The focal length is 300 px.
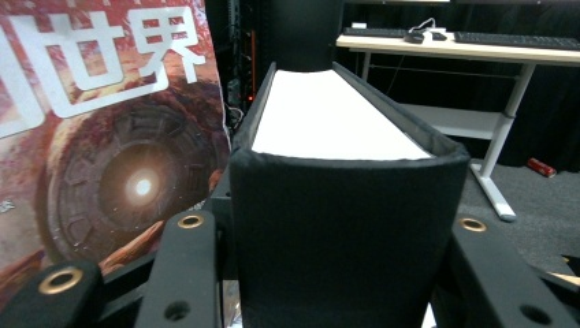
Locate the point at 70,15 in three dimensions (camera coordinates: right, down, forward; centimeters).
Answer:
(-9.2, -6.3, 12.5)

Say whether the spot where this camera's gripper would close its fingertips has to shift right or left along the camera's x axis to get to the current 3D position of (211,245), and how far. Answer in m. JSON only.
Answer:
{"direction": "left", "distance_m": 0.026}

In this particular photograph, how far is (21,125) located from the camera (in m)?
0.118

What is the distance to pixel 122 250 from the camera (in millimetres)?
164

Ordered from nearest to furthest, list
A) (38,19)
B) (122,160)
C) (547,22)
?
(38,19) < (122,160) < (547,22)

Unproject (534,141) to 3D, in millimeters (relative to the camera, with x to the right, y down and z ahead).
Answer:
(1472, -134, 1771)

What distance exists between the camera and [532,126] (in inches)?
68.03

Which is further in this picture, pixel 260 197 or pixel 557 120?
pixel 557 120

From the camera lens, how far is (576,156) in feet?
5.814

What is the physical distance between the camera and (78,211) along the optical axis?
0.142 meters

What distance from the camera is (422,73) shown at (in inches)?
65.11

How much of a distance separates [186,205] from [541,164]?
2263 mm

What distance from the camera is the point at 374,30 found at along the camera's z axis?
4.512 ft

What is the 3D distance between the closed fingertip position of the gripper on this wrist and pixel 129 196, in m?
0.109

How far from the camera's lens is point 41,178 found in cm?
12.7

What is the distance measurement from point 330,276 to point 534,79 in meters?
2.087

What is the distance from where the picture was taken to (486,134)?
1.607 meters

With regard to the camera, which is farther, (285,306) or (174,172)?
(174,172)

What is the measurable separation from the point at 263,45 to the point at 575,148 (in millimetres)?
1929

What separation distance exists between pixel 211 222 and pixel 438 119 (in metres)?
1.785

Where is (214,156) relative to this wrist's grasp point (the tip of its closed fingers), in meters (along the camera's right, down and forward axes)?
(-0.060, -0.012, 0.091)

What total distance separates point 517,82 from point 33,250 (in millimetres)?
1865

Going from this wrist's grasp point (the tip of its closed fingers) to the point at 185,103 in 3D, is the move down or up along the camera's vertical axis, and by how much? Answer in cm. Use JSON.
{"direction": "up", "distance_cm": 4.3}

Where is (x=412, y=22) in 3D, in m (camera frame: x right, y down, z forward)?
(0.658, -0.756, 1.578)

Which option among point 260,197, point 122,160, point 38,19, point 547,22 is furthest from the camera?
point 547,22

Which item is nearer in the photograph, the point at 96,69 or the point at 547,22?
the point at 96,69

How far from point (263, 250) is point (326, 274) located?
14 millimetres
